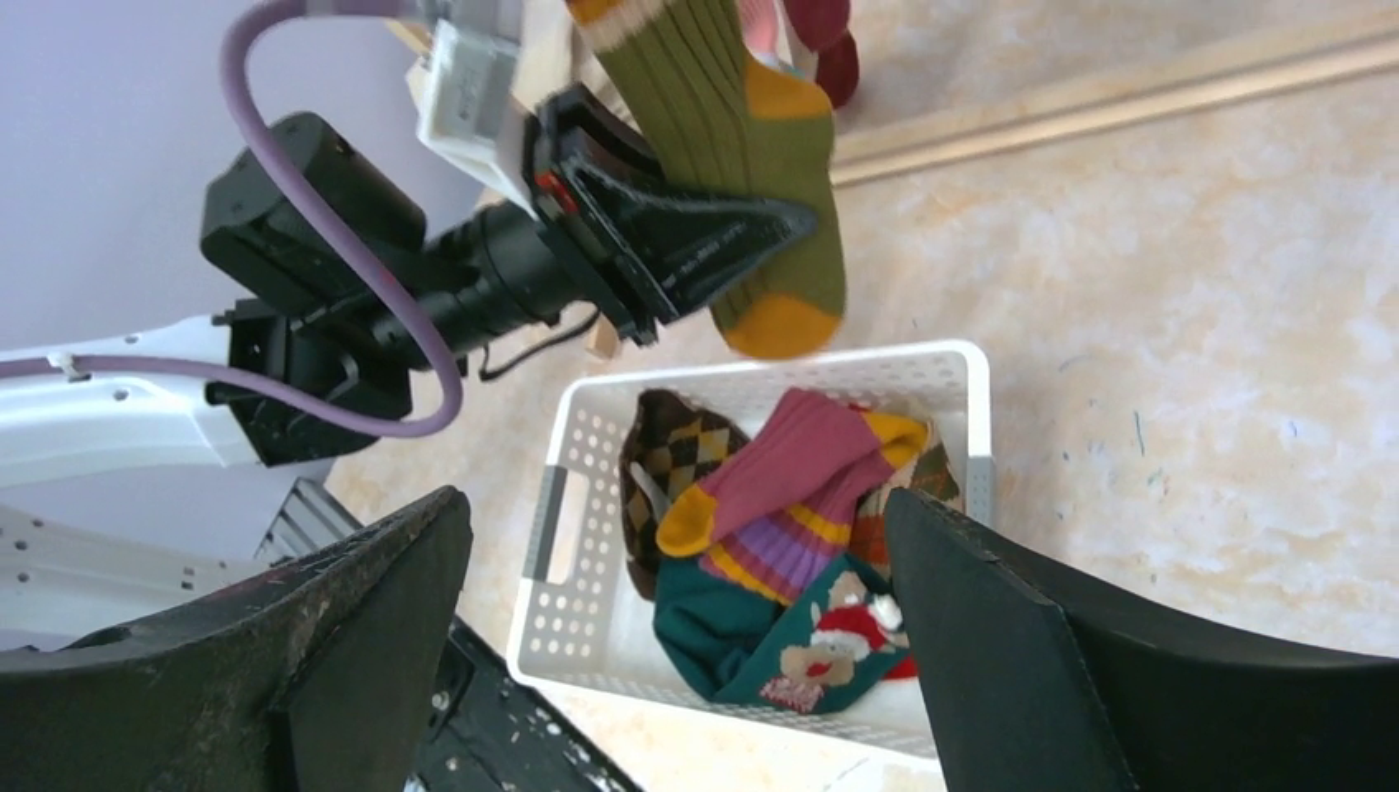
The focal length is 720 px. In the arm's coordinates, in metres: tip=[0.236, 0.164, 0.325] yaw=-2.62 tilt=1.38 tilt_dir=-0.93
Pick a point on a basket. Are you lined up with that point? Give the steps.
Basket: at (584, 647)
Where the gripper would land if it went straight down: (986, 667)
Offset right in the image ≈ -0.265 m
Offset up in the image ≈ 0.029 m
Image right, in the arm's axes = (cos(yaw), sin(yaw)) = (cos(-2.62), sin(-2.62)) = (-0.867, -0.498)
Image up, in the arm's axes = (-sin(yaw), cos(yaw)) = (0.498, -0.867)
Move = offset right * image right + offset up * image up = -0.265 * (-0.867, -0.498) + 0.029 * (0.498, -0.867) = (0.244, 0.107) m
Target = tip + move = (0.236, 0.164) + (0.244, 0.107) = (0.480, 0.271) m
Length of the move = sqrt(0.244^2 + 0.107^2) = 0.266 m
Lined up (within 0.02 m)? 0.266 >= 0.02, so no
